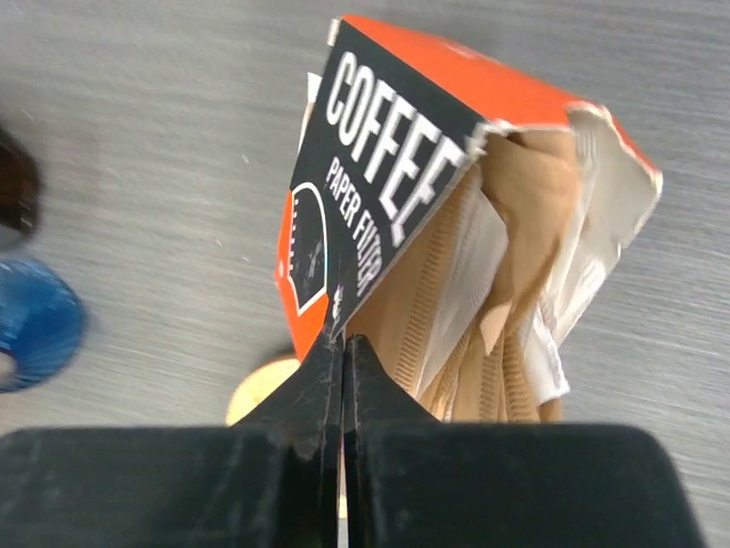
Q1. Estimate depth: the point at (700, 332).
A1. Looks like 29.1 centimetres.

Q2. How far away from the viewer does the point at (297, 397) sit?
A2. I'd estimate 9.0 centimetres.

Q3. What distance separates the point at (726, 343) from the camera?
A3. That's 29.0 centimetres.

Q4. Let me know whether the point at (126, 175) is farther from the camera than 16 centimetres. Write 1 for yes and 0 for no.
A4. 1

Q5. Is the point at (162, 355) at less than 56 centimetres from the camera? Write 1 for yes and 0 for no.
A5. 1

